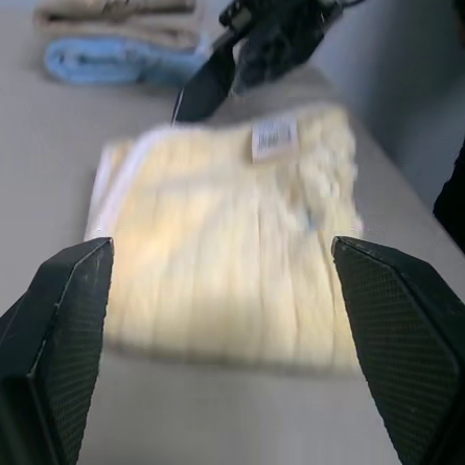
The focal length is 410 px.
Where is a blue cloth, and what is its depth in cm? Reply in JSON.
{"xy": [77, 60], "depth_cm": 39.1}
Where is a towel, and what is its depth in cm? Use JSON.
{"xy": [224, 218], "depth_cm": 19.6}
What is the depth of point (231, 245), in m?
0.185
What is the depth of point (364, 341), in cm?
8.8
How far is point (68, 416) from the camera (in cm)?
6.9
